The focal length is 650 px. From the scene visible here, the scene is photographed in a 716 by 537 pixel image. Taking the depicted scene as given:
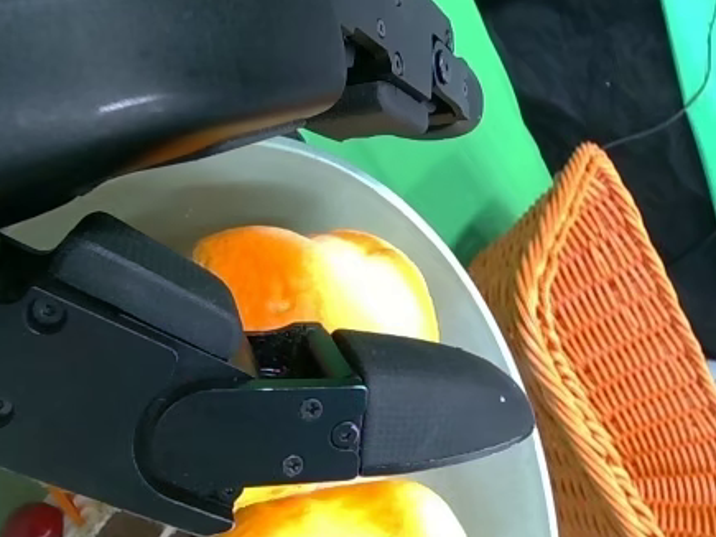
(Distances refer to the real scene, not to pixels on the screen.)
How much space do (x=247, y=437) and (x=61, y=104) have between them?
0.148ft

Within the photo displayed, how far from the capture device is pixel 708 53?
0.787 m

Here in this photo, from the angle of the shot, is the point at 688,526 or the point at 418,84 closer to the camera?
the point at 418,84

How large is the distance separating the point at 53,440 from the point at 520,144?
19.43 inches

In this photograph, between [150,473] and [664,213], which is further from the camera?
[664,213]

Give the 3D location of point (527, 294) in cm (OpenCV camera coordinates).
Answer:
(6.9, 1.0, 26.1)

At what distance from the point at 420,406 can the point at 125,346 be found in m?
0.040

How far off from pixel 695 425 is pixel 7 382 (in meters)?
0.478

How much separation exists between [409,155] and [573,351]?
181 millimetres

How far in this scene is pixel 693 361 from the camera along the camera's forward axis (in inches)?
16.95

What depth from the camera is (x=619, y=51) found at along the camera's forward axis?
0.786 meters

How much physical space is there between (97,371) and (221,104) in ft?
0.108

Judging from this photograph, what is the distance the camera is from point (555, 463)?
0.304 metres

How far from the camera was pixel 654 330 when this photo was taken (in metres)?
0.429

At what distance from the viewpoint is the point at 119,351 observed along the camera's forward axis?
0.073m

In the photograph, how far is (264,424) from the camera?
0.262 feet

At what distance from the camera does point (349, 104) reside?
115mm

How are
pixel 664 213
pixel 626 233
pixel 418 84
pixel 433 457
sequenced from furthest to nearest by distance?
pixel 664 213 > pixel 626 233 > pixel 418 84 > pixel 433 457

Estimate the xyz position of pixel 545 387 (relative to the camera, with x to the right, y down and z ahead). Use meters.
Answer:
(0.075, 0.047, 0.255)

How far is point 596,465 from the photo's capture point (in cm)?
26.7

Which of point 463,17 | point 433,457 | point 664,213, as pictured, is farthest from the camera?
point 664,213

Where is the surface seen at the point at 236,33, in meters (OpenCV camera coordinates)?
(-0.012, -0.024, 0.066)

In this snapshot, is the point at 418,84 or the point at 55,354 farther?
the point at 418,84
